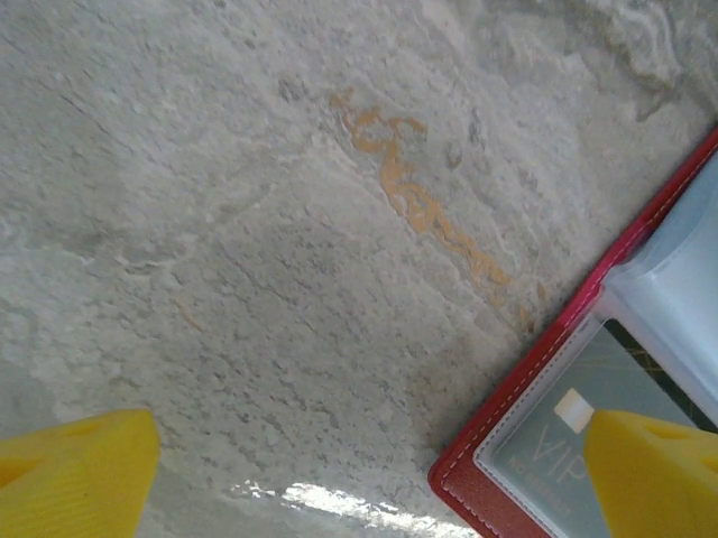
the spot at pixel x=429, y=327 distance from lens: 12.3 centimeters
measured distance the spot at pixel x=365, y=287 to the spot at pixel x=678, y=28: 12.9 centimeters
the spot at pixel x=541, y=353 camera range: 12.5 centimeters
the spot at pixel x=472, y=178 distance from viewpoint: 12.5 centimeters
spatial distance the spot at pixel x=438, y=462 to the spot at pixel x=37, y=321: 10.9 centimeters
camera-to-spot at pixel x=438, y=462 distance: 12.2 centimeters
